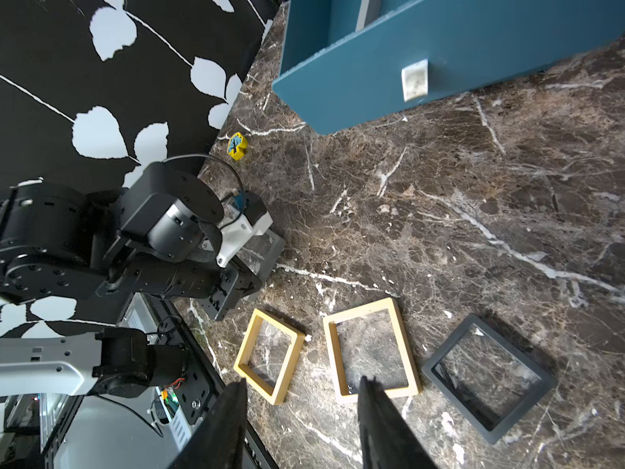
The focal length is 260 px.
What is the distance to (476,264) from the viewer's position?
274mm

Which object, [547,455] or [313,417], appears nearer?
[547,455]

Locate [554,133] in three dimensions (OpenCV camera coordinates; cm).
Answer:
(23.6, -9.2, 27.4)

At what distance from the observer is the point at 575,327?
22.4cm

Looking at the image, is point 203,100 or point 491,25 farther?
point 203,100

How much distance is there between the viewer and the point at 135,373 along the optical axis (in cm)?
36.3

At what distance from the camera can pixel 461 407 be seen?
238 mm

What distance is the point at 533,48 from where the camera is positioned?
15.1 cm

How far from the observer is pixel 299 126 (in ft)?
1.595

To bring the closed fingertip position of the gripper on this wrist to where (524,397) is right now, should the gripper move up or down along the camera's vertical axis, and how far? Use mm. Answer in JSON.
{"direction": "down", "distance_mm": 70}

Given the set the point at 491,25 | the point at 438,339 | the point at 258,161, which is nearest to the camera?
the point at 491,25

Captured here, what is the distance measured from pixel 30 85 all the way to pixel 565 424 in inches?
31.85

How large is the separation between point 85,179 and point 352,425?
0.642 meters

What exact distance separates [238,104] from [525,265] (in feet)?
2.044

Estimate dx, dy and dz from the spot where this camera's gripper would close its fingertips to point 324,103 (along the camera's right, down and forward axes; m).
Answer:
(0.013, -0.146, 0.110)

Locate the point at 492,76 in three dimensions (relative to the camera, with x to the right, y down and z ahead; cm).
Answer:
(11.0, -9.0, 17.0)

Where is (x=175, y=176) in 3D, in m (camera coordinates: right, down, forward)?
(-0.118, -0.046, 0.221)

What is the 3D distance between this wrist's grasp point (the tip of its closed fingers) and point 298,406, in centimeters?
27.8

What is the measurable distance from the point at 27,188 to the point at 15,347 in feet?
0.715

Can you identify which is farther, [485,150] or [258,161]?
[258,161]

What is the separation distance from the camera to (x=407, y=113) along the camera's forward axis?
37.0cm

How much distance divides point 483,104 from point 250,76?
1.696ft

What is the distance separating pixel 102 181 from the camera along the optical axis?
542mm

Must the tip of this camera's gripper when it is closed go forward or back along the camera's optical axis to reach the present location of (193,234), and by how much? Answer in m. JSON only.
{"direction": "forward", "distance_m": 0.123}

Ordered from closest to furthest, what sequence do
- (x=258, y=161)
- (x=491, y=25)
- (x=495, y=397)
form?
(x=491, y=25), (x=495, y=397), (x=258, y=161)

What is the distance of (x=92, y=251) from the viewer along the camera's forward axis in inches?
8.14

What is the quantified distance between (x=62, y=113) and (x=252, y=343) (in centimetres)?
52.9
